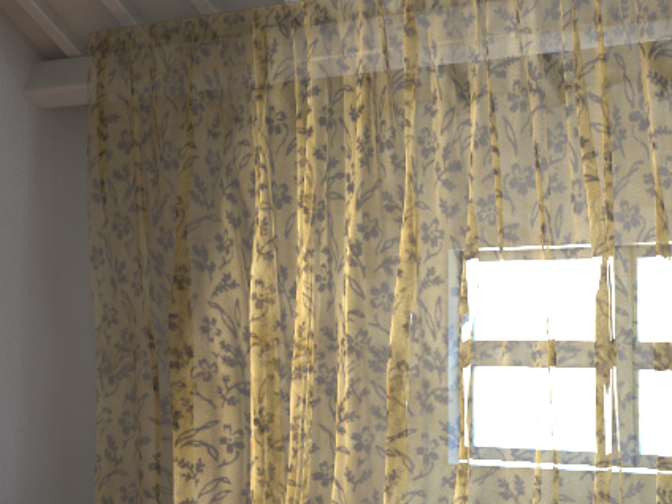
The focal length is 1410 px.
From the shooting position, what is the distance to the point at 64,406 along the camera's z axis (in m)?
6.79

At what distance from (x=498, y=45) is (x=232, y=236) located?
3.96 metres

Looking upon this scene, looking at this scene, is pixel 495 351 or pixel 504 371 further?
pixel 495 351

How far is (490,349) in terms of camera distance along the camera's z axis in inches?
550

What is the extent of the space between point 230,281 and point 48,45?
30.5 feet

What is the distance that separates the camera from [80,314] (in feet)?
22.7

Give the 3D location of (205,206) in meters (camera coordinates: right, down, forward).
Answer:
(-1.52, -0.53, 16.28)

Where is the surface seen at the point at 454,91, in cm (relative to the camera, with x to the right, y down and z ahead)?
(108, -148, 1295)

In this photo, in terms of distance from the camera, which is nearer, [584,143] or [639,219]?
[639,219]

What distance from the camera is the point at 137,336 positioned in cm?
1462

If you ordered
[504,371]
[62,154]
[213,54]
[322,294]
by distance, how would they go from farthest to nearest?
[213,54]
[322,294]
[504,371]
[62,154]

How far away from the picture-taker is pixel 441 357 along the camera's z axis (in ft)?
46.8

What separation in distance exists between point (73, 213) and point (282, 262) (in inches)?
347

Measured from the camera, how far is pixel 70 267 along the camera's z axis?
6.86 m

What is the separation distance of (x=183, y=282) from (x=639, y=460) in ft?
50.2

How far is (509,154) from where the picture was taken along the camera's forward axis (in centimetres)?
1401

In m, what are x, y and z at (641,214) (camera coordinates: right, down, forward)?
(2.80, -0.34, 13.05)

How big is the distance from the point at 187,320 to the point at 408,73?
19.8 ft

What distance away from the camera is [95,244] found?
17.0m

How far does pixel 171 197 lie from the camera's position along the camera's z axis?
16.6 metres

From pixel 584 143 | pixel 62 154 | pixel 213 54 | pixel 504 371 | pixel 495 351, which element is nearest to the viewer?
pixel 62 154

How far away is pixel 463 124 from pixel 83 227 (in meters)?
7.99
